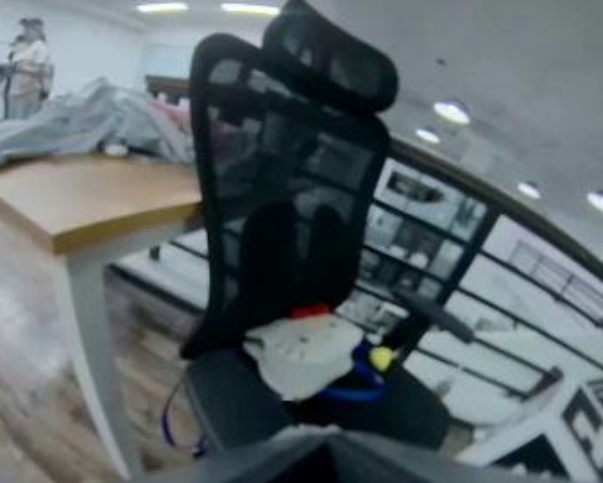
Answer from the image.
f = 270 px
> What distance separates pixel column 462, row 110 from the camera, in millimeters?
It's about 3491 millimeters away.
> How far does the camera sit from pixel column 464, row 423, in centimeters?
Maybe 102.6 centimeters.
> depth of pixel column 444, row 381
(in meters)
I'd say 1.076 meters.
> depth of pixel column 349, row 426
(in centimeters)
About 43.7 centimeters.
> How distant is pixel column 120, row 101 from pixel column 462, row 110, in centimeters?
Just about 431.1 centimeters.
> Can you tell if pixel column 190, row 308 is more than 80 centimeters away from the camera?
Yes
